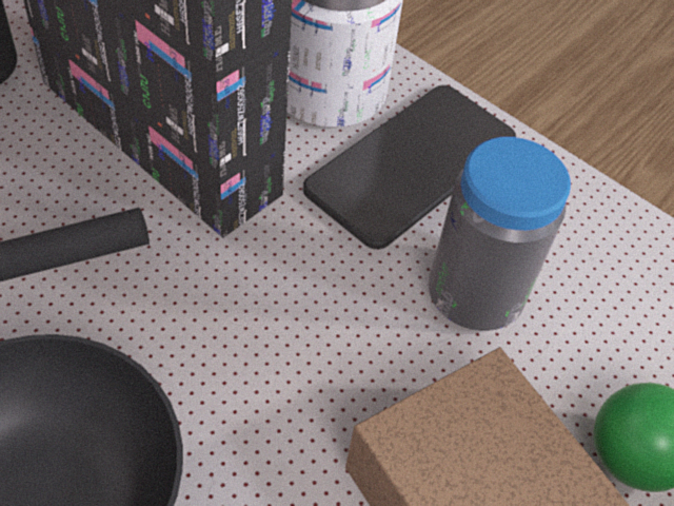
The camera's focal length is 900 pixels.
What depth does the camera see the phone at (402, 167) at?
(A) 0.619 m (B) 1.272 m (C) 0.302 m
(A)
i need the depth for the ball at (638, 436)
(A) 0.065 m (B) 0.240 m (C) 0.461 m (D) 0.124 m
(C)
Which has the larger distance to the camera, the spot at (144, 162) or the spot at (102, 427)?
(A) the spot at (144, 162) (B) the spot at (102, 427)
(A)
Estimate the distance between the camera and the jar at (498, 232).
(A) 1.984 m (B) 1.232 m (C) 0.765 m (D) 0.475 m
(D)
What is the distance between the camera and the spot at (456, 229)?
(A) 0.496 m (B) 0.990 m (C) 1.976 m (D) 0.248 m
(A)
